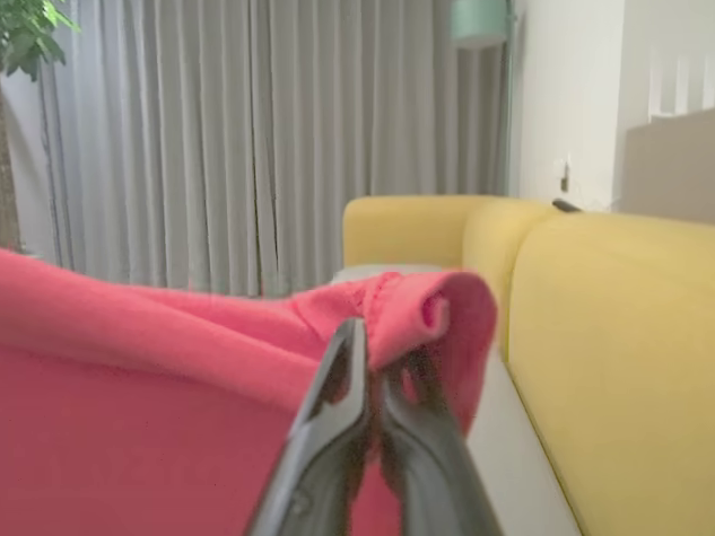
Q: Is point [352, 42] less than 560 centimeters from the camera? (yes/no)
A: yes
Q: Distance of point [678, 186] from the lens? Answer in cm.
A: 119.7 centimeters
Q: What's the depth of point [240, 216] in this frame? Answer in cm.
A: 353.2 centimeters
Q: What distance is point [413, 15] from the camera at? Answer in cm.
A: 325.6 centimeters
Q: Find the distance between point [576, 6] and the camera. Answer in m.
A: 1.885 meters
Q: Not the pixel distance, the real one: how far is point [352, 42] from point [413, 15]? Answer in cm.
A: 38.1 centimeters
